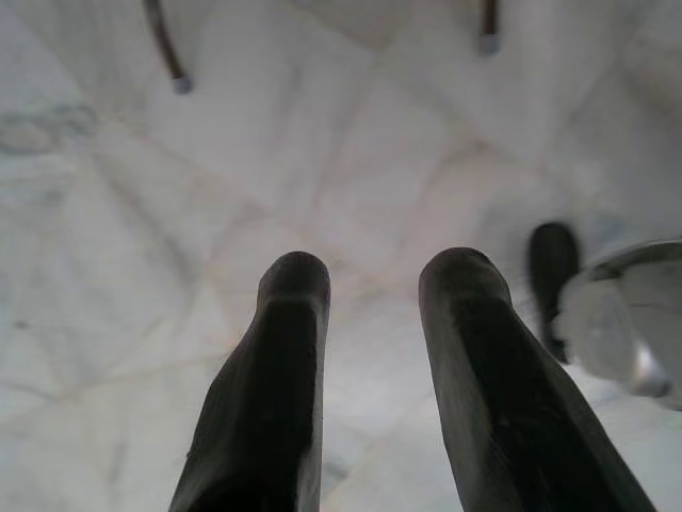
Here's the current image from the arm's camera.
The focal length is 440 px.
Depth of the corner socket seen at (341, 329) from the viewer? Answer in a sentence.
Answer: I can't see the corner socket here.
